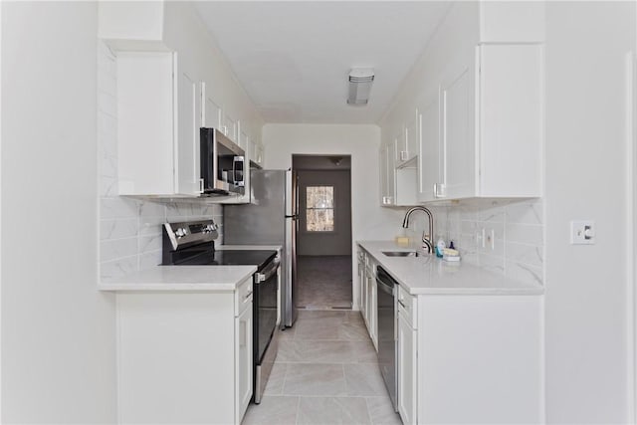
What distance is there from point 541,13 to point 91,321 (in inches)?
99.2

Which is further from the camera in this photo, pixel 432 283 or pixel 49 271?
pixel 432 283

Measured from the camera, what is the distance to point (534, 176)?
5.38ft

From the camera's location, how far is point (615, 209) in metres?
1.54

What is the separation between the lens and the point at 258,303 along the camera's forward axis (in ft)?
7.24

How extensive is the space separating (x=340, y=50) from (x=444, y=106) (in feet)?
2.94

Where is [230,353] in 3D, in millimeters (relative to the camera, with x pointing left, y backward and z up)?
(447, -1732, -717)

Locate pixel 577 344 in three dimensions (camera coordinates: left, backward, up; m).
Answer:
(-1.21, -1.60, -0.62)

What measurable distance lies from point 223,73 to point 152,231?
4.24ft

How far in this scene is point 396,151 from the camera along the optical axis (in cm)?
337

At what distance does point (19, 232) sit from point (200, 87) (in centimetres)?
127

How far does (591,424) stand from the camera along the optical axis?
160 cm

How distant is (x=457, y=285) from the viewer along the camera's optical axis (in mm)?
1725

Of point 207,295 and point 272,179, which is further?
point 272,179

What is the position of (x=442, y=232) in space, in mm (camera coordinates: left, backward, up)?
(-1109, -3055, -178)

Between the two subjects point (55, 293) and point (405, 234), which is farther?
point (405, 234)

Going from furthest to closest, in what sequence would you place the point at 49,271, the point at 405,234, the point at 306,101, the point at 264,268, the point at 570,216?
1. the point at 405,234
2. the point at 306,101
3. the point at 264,268
4. the point at 570,216
5. the point at 49,271

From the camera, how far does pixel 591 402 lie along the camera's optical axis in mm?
1596

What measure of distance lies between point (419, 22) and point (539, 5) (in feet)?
2.17

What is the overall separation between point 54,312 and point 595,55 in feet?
8.47

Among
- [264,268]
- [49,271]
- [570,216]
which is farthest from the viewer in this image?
[264,268]

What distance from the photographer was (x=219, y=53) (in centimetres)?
244

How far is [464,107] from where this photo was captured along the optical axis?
5.72ft
